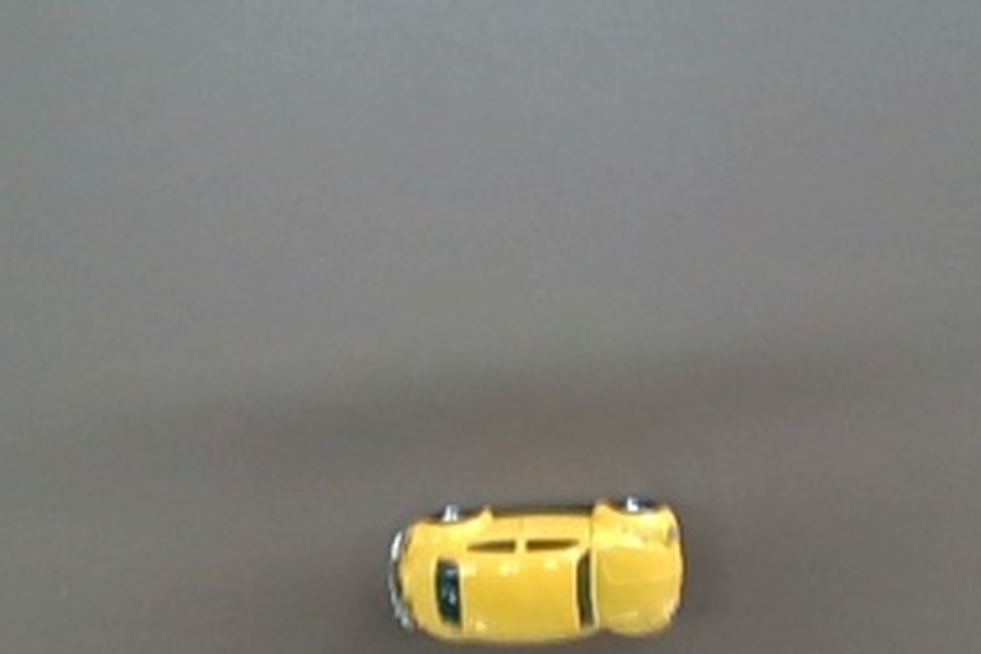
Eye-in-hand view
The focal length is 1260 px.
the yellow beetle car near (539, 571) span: 10.9 cm
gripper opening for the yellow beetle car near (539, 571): 5.0 cm
